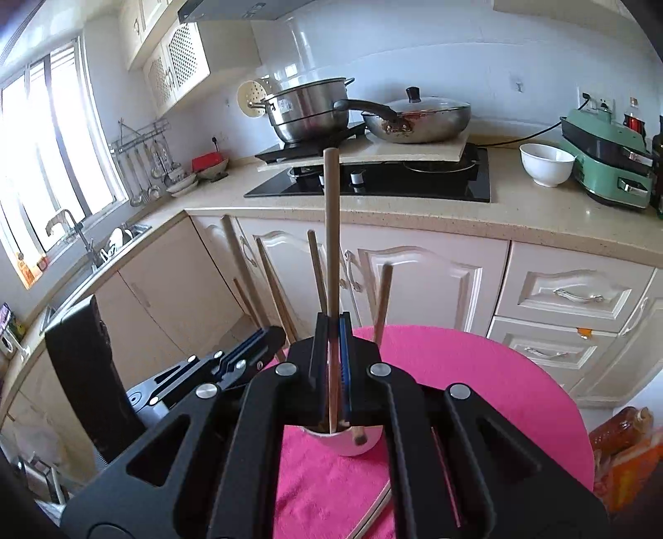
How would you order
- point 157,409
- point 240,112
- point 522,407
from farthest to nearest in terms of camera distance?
point 240,112, point 522,407, point 157,409

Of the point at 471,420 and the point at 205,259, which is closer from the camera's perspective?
the point at 471,420

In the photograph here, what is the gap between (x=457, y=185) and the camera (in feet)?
1.709

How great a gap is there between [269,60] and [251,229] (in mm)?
891

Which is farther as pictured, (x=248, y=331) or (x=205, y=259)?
(x=248, y=331)

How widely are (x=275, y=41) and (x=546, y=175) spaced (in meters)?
1.227

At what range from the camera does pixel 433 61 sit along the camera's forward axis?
665 mm

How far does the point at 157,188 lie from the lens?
1.313 metres

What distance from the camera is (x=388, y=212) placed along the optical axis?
50.4 cm

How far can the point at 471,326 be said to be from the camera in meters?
0.574

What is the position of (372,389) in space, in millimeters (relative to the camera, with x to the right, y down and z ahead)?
(13, 44, 74)

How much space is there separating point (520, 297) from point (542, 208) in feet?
0.650

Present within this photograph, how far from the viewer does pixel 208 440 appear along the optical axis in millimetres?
50

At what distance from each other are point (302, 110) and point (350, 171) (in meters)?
0.246

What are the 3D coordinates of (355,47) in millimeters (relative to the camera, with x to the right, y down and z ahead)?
(87, -825, 766)

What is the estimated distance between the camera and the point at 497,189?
47.5cm

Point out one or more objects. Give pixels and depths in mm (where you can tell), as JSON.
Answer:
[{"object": "pink cloth", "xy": [477, 373], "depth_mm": 273}, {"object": "counter", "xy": [539, 216], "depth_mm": 365}, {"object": "green appliance", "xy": [604, 166]}, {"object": "pale chopstick", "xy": [331, 232], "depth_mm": 110}, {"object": "white cup", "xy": [352, 445], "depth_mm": 201}, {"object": "white bowl", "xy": [544, 164], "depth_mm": 393}]

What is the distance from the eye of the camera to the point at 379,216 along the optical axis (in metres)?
0.520
